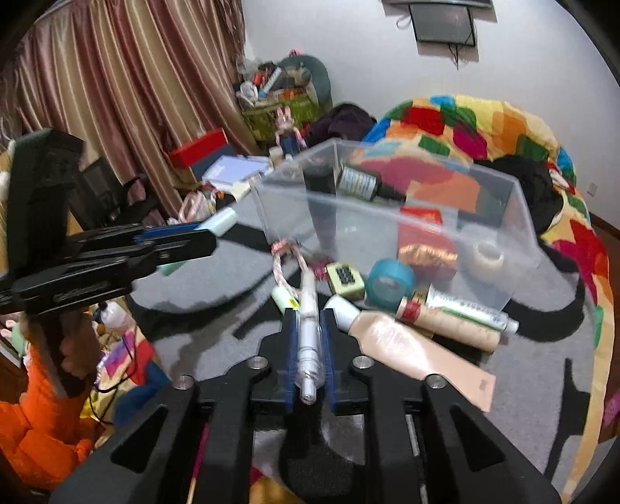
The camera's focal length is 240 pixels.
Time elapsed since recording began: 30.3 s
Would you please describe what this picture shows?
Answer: A black gripper reaches over a grey and black surface holding a clear bin and assorted small items, with a colourful quilt, striped curtains and household clutter in the background.
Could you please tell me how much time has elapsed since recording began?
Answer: 30.3 s
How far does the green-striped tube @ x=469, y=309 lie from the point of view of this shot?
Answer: 14.2 cm
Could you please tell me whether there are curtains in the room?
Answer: Yes, there are.
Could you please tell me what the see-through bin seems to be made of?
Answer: The bin seems to be made of clear plastic.
